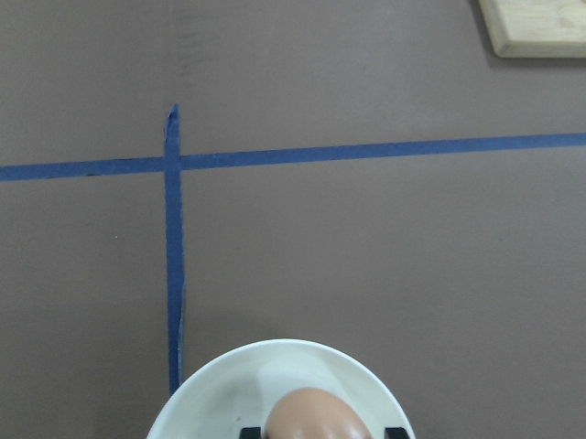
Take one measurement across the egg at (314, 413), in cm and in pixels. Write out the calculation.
Physical size ~ 3.8 cm
Edges: (269, 413), (356, 413)
Apparent size = 356 - 269 = 87 px
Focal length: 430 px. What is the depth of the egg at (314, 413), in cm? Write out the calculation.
Distance from the camera = focal length * physical size / apparent size = 430 * 3.8 / 87 = 18.8 cm
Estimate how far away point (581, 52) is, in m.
0.32
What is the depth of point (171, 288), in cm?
24.0
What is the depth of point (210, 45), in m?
0.29
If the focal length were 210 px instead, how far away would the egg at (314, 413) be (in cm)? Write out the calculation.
Distance from the camera = focal length * physical size / apparent size = 210 * 3.8 / 87 = 9.2 cm
